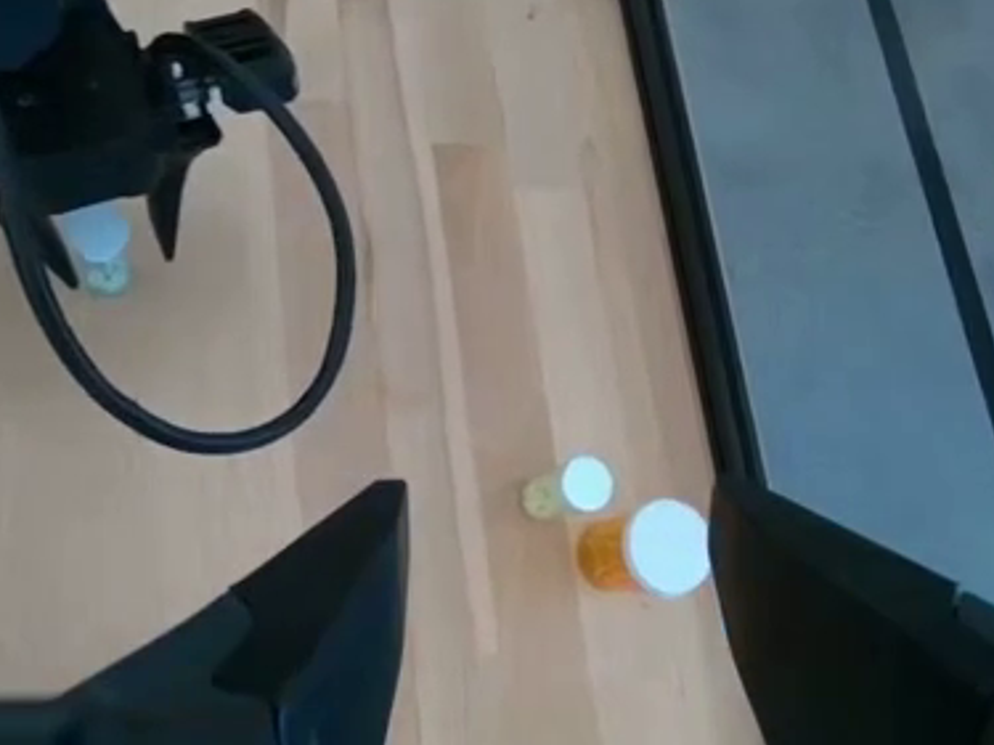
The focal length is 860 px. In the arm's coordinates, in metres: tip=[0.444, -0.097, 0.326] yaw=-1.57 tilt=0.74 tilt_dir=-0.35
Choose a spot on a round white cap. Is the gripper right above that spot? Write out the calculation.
Round white cap: at (669, 566)
Where the gripper would land: (277, 631)
Error right in the picture ~ 0.175 m
Error up in the picture ~ 0.030 m
Picture right, in the arm's axes = (cos(yaw), sin(yaw)) = (cos(-1.57), sin(-1.57)) = (0.001, -1.000)
Picture up, in the arm's axes = (-sin(yaw), cos(yaw)) = (1.000, 0.001)
Move = error right * picture right + error up * picture up = 0.175 * (0.001, -1.000) + 0.030 * (1.000, 0.001) = (0.030, -0.175) m
Target = tip + move = (0.444, -0.097) + (0.030, -0.175) = (0.474, -0.272) m
Distance to move = sqrt(0.030**2 + (-0.175)**2) = 0.178 m
Lined up (within 0.02 m)? 0.178 >= 0.02, so no
